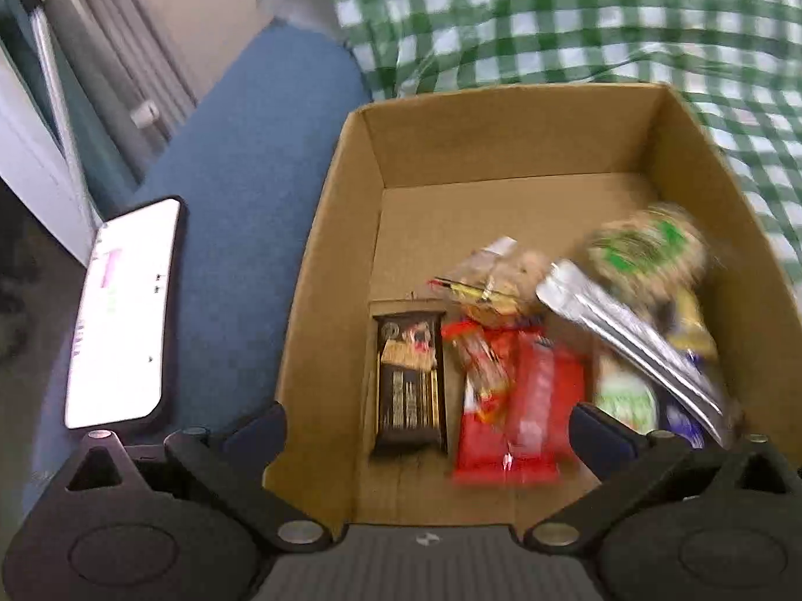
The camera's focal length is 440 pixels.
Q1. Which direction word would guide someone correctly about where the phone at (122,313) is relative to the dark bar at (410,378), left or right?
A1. Left.

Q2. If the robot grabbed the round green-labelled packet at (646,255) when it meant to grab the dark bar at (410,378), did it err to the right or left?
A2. Right.

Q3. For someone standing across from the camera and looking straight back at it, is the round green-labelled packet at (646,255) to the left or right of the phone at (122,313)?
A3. Left.

